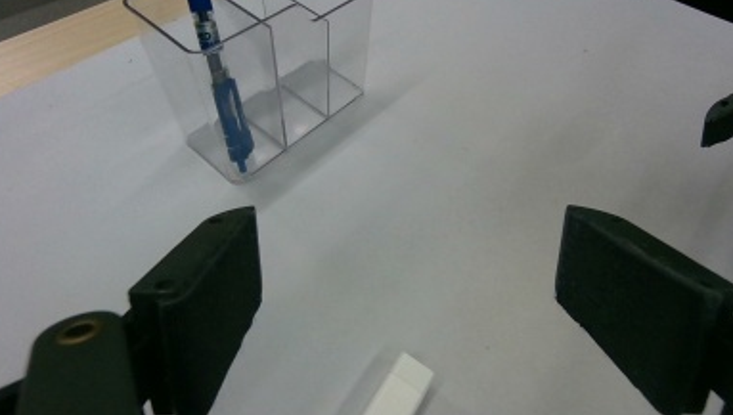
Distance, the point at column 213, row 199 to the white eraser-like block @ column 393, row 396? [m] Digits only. 0.159
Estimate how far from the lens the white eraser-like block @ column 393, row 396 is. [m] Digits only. 0.188
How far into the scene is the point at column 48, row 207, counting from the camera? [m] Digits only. 0.251
